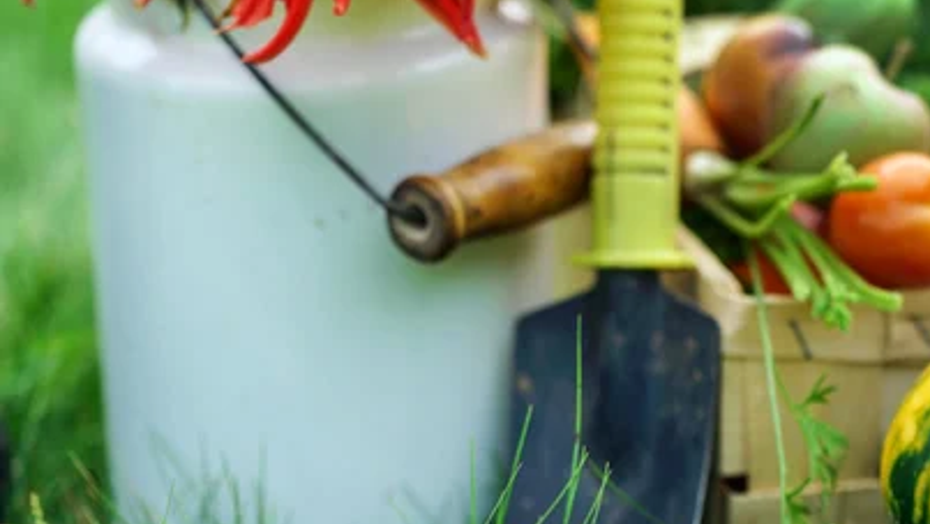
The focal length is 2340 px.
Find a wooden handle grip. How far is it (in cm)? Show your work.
Pixel: (495, 190)
Endpoints: (391, 234), (594, 148)
Size in the image = √((594 − 391)² + (234 − 148)²) = 220 px
Actual size ≈ 8.5 cm
Distance from the camera = focal length × actual size / size in the image = 2340 × 8.5 / 220 = 90.4 cm
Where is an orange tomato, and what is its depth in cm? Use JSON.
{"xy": [901, 222], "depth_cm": 91.2}
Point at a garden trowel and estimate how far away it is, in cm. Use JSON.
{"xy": [617, 342], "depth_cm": 93.1}
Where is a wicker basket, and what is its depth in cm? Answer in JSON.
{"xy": [850, 377], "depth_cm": 92.5}
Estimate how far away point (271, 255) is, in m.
0.905
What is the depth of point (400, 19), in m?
0.907
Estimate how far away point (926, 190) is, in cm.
91.4
